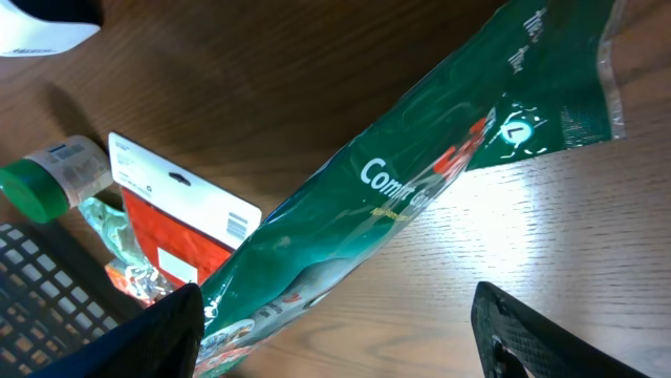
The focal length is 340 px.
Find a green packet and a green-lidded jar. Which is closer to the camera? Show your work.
Green packet: pixel (516, 101), depth: about 17.9 cm
Green-lidded jar: pixel (61, 174), depth: about 34.7 cm
Depths: 17.9 < 34.7
Closer: green packet
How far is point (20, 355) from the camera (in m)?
0.488
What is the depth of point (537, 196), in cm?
21.0
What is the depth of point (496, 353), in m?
0.084
